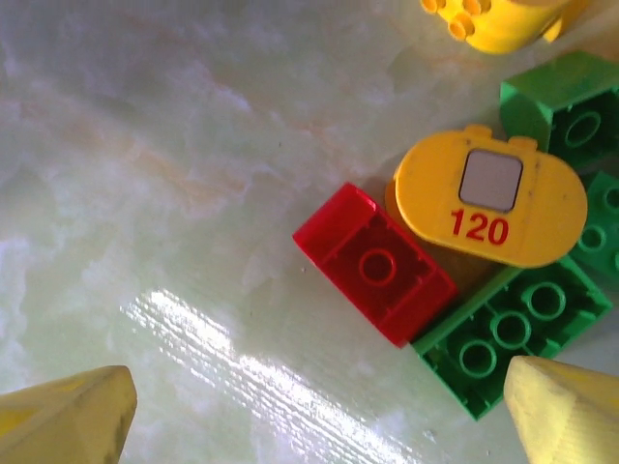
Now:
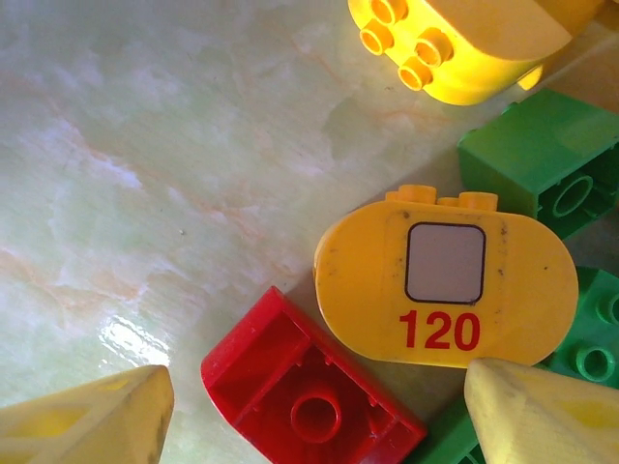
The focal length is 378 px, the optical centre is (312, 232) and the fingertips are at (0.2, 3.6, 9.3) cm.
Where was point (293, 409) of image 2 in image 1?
[361, 259]
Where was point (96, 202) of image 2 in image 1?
[218, 121]
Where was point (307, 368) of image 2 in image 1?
[372, 231]
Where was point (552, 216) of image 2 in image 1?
[565, 143]
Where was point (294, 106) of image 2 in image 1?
[366, 53]
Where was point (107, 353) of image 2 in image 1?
[220, 231]
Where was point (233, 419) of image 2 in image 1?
[319, 261]
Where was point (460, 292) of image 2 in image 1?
[498, 202]
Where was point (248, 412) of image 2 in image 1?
[329, 257]
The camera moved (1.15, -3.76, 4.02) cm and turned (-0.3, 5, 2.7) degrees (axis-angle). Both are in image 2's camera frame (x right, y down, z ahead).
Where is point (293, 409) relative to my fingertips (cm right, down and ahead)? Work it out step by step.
In image 1: (361, 259)
Lens distortion: small
With the camera's turn undone = (361, 259) rotated by (0.3, -5, -2.7) degrees = (329, 255)
Parallax in y = 255 - 409 = -154 px
Pixels from centre = 255 - 232 = 23 px
Depth = (focal length * move down - pixels from centre * move ahead) / parallax = (378 * (-3.76) - 23 * 4.02) / (-154) = (-1421.28 - 92.46) / (-154) = -1513.74 / (-154) = 9.8 cm
Right of the camera = (x - centre x) * depth / focal length = (293 - 312) * 9.8 / 378 = -0.5 cm
Down from the camera = (y - centre y) * depth / focal length = (409 - 232) * 9.8 / 378 = 4.6 cm
Offset = (right, down, depth) - fingertips = (-0.5, 4.6, 9.8) - (0.2, 3.6, 9.3) = (-0.7, 1.0, 0.5) cm
Between the fingers? maybe
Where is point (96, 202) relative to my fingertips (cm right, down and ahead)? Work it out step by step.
In image 1: (218, 121)
Lens distortion: small
With the camera's turn undone = (218, 121) rotated by (0.3, -5, -2.7) degrees = (177, 121)
Parallax in x = 177 - 96 = 81 px
Pixels from centre = 177 - 312 = -135 px
Depth = (focal length * move right - pixels from centre * move ahead) / parallax = (378 * 1.15 - (-135) * 4.02) / 81 = (434.7 - (-542.7)) / 81 = 977.4 / 81 = 12.1 cm
Right of the camera = (x - centre x) * depth / focal length = (96 - 312) * 12.1 / 378 = -6.9 cm
Down from the camera = (y - centre y) * depth / focal length = (202 - 232) * 12.1 / 378 = -1.0 cm
Offset = (right, down, depth) - fingertips = (-6.9, -1.0, 12.1) - (0.2, 3.6, 9.3) = (-7.1, -4.6, 2.8) cm
Between the fingers? no
